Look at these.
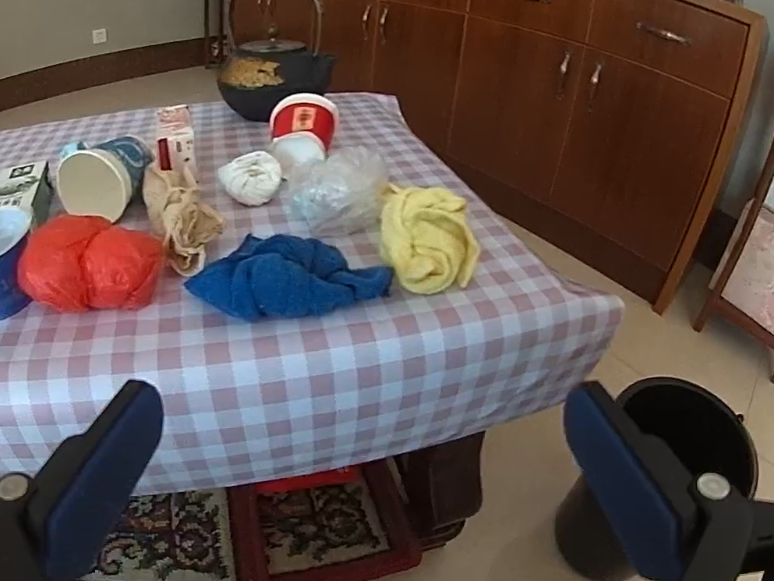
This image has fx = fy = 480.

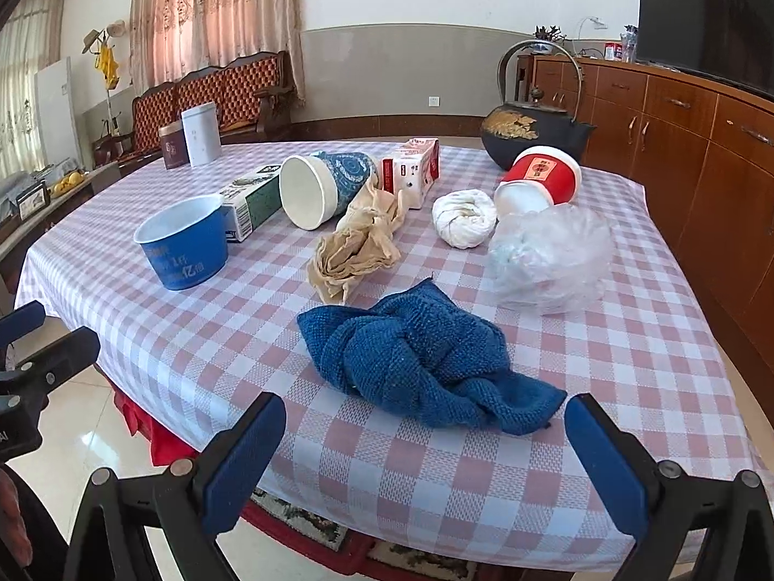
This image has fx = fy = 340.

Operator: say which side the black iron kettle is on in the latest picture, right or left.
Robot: right
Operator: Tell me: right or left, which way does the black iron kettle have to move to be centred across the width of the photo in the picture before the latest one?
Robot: right
